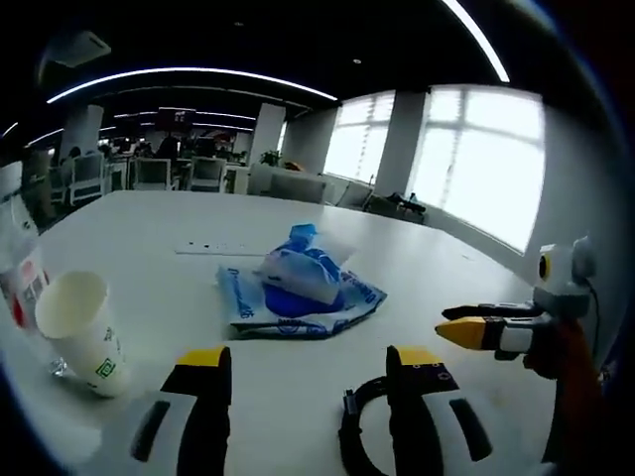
Depth of point (x=145, y=319) from the viewer? Measure in m. Just the number.
0.163

is point (x=449, y=227) closer than 4 m to the camera
Yes

Depth difference? point (x=329, y=309) vs. point (x=266, y=312). Measure in m. Just the number.
0.044

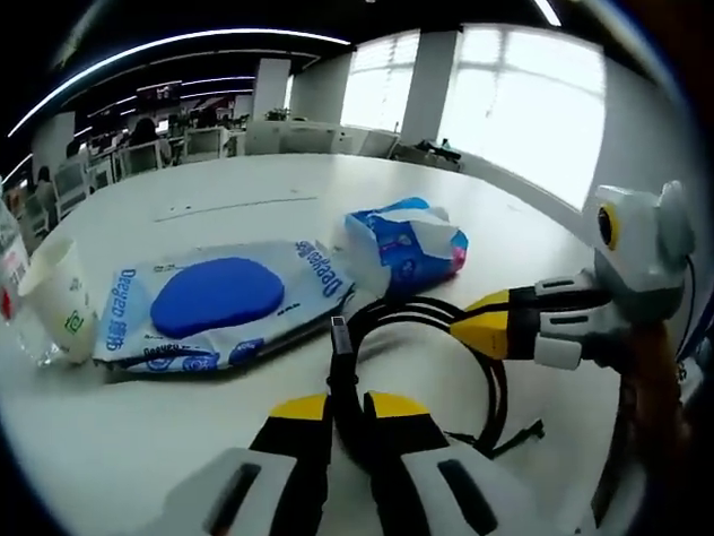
Depth of point (x=207, y=339) from the viewer? Measure in m. Just the number.
0.134

is point (x=172, y=146) closer than 3 m to the camera
Yes

Depth difference? point (x=233, y=242) vs. point (x=402, y=409). Measure in m. Just the number.
0.182

